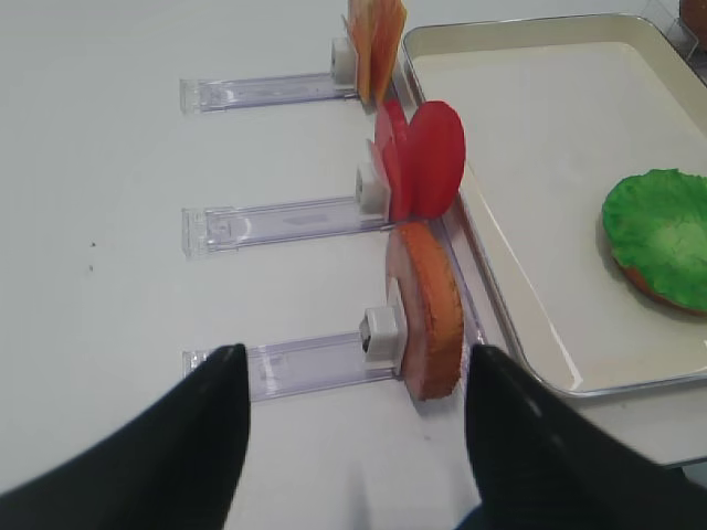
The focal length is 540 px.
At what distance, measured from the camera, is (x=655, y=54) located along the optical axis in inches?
20.30

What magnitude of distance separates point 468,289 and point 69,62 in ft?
1.353

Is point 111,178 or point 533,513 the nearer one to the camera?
point 533,513

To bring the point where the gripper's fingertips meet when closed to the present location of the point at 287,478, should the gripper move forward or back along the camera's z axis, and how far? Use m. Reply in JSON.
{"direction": "forward", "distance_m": 0.173}

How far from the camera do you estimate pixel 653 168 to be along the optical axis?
0.442 meters

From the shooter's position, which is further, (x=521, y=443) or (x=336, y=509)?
(x=336, y=509)

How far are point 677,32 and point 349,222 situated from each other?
39.7 cm

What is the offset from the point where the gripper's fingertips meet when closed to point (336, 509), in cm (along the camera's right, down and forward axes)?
(-1.1, 11.3, 16.6)

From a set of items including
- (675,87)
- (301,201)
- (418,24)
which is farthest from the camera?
(418,24)

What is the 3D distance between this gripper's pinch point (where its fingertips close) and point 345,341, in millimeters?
226

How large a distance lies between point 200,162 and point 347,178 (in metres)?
0.117

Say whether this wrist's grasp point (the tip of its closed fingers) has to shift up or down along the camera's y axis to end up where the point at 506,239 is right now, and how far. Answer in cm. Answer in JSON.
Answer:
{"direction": "up", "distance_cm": 2.9}

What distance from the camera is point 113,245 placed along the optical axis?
379mm

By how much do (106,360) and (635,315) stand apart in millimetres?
340

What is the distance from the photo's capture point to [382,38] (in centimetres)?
42.4

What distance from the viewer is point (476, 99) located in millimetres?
485

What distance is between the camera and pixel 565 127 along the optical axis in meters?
0.466

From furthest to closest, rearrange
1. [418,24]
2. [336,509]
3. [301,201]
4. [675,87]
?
[418,24]
[675,87]
[301,201]
[336,509]

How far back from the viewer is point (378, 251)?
0.386 metres

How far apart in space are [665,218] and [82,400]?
39.8 centimetres

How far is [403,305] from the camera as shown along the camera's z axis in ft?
0.963

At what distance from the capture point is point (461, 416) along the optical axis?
31.9 cm

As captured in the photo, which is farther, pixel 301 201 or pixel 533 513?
pixel 301 201

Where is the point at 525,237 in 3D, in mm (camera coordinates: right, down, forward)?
(126, -2, 399)

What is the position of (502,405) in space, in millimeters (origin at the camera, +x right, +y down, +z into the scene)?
(26, 29, 95)

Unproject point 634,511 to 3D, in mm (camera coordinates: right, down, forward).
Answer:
(31, 30, 60)

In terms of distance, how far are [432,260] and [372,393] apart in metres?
0.105
